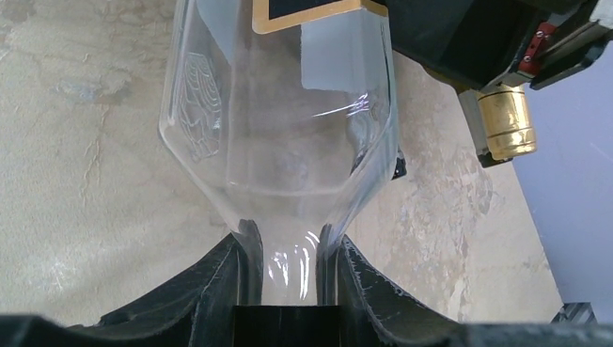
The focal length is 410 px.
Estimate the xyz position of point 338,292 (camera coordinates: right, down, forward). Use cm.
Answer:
(0.9, 3.3, 11.3)

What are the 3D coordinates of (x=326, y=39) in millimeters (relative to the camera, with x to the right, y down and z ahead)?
(6, -40, 119)

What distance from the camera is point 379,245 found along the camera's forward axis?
0.357 metres

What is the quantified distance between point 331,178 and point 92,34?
0.215 m

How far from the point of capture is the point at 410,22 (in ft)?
0.632

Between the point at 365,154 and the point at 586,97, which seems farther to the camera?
the point at 586,97

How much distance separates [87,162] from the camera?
235mm

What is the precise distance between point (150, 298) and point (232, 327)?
29 millimetres

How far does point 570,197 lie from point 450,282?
274 mm

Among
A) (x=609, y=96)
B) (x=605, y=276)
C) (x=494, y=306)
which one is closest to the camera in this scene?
(x=494, y=306)

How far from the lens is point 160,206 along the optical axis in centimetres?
25.3

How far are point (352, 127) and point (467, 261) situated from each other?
36.3 centimetres

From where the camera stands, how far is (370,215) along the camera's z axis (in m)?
0.359

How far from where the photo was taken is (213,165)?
0.122 m

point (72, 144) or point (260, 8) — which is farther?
point (72, 144)

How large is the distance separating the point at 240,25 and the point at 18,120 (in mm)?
165

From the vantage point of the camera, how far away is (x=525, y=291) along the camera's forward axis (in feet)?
1.585

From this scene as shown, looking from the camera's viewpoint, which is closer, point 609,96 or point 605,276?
point 609,96

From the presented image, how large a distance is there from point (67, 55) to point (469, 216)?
404 millimetres

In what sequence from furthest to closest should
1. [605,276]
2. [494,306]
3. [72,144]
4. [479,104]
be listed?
[605,276] > [494,306] > [479,104] > [72,144]

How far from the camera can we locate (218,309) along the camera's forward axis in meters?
0.092

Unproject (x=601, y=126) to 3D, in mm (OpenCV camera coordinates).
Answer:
(374, -60, 505)

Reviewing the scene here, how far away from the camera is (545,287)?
1.697 feet
